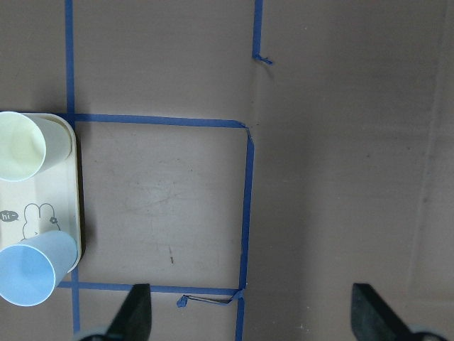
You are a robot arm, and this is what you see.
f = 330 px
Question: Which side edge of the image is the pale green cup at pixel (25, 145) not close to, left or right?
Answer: right

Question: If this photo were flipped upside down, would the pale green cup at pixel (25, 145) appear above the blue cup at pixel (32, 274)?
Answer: no

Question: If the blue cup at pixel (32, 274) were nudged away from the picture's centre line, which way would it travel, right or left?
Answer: left

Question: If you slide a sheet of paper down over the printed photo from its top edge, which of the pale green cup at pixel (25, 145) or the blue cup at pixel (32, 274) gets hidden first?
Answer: the pale green cup

